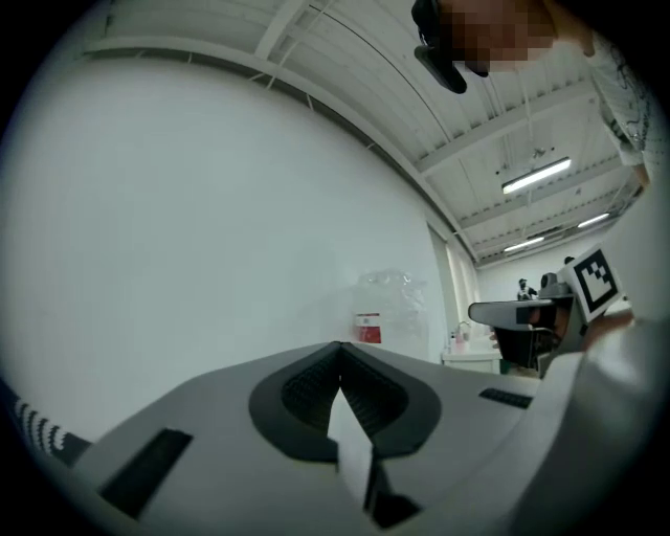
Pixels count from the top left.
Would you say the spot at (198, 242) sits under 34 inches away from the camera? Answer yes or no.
yes
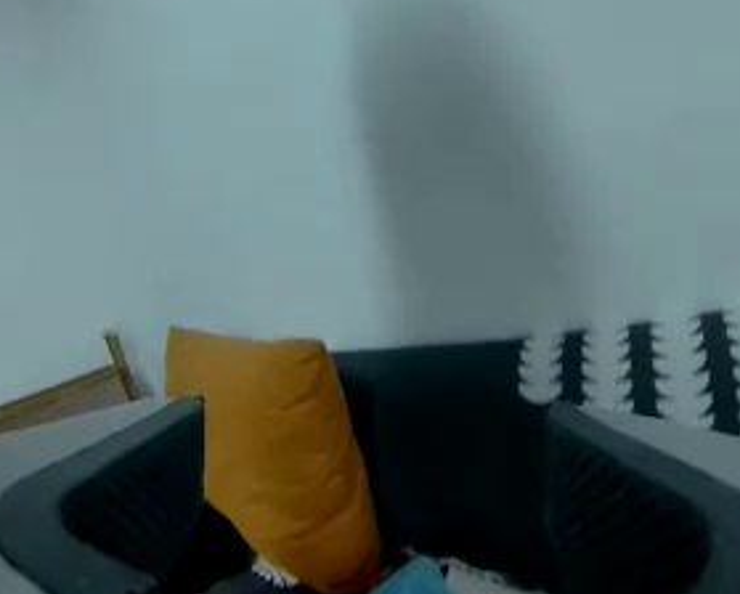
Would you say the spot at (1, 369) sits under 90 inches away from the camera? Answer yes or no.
yes
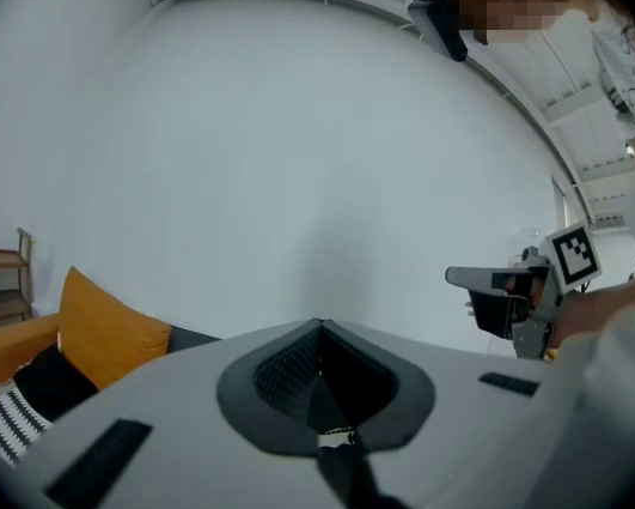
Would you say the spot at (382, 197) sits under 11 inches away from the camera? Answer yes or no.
no
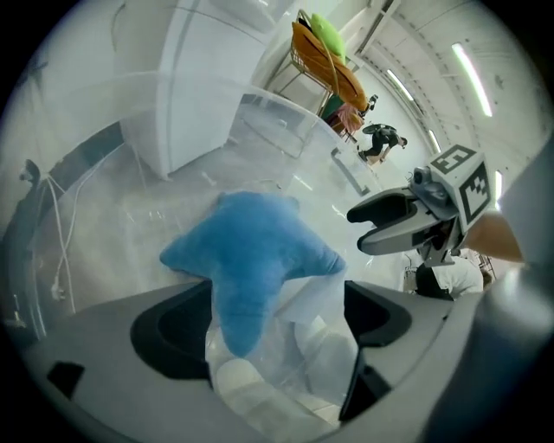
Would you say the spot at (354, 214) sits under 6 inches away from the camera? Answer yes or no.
no
